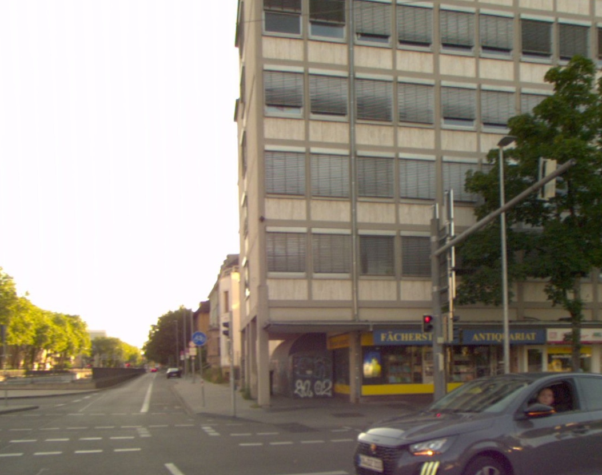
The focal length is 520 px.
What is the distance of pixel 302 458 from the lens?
8984 mm

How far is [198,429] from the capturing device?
13.7 m

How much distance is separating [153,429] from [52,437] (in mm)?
2727

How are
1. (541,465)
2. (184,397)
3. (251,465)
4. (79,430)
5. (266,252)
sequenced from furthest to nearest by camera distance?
1. (184,397)
2. (266,252)
3. (79,430)
4. (251,465)
5. (541,465)

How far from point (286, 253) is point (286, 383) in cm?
792

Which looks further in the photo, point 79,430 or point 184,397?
point 184,397

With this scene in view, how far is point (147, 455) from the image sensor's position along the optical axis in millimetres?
9490

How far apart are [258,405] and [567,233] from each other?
42.5 ft

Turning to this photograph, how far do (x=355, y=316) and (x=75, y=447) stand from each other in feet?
39.4

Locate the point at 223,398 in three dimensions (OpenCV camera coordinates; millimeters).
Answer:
(-3870, 8038, 25172)

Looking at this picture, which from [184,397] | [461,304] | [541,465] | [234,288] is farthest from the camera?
[234,288]

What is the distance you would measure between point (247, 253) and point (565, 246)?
1470 centimetres

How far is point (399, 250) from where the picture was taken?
21.2m

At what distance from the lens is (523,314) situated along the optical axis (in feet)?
70.5

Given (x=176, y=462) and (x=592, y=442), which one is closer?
(x=592, y=442)

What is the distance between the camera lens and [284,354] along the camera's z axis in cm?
2562

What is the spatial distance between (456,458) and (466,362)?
17.3 m

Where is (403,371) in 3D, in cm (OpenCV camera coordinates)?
(425, 548, 2078)

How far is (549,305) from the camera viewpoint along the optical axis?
17.9 m

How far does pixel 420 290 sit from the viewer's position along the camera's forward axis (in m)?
20.9

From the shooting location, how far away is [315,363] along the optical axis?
74.6ft

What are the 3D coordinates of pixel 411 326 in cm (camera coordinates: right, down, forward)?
(401, 322, 1860)

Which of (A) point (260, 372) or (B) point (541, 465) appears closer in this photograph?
(B) point (541, 465)
